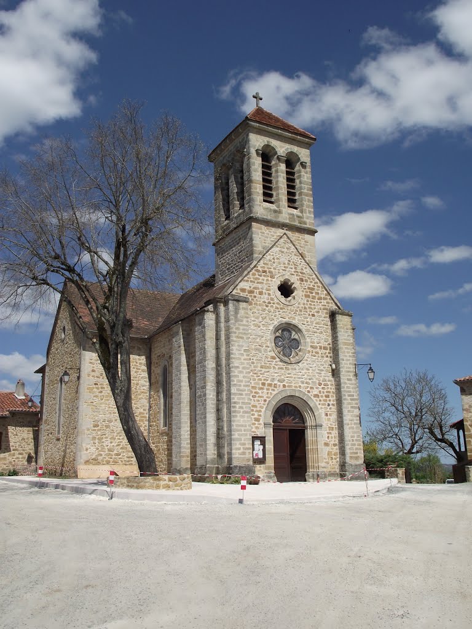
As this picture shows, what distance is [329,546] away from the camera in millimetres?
6711

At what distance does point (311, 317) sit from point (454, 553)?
44.3 ft

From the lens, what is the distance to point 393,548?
6699mm

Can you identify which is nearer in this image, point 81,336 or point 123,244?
point 123,244

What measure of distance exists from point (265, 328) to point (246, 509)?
9052mm

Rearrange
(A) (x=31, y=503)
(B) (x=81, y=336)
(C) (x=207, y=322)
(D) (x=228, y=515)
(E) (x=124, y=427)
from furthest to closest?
1. (B) (x=81, y=336)
2. (C) (x=207, y=322)
3. (E) (x=124, y=427)
4. (A) (x=31, y=503)
5. (D) (x=228, y=515)

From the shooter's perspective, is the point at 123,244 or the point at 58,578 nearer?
the point at 58,578

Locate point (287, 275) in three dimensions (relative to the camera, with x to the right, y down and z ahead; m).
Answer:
(1.88, -1.43, 19.69)

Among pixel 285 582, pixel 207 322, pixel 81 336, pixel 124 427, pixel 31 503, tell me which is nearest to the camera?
pixel 285 582

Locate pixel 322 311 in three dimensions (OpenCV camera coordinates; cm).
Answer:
(324, -13, 2014)

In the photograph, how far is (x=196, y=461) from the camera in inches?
685

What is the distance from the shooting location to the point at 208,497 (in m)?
11.4

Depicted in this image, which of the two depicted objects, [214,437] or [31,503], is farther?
[214,437]

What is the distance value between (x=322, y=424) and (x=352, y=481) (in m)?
2.18

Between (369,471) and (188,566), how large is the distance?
52.0 feet

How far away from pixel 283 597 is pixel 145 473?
1028 cm

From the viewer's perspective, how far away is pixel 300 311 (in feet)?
64.2

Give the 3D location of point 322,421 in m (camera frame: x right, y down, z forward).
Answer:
(3.01, 3.72, 18.72)

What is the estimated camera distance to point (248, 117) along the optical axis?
68.0ft

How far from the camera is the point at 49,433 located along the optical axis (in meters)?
24.6

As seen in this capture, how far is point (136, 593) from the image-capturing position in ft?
16.3

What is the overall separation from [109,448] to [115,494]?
886 cm

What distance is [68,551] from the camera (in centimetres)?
649
